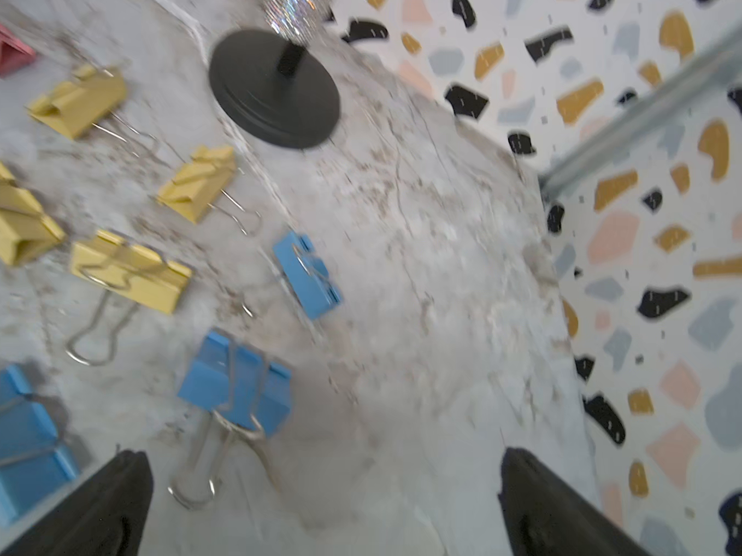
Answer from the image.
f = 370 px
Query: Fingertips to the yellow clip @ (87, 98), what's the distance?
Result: 22.6 centimeters
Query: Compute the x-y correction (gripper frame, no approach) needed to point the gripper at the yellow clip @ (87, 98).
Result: 13.9 centimeters to the left and 7.0 centimeters up
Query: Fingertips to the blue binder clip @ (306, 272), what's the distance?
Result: 13.6 centimeters
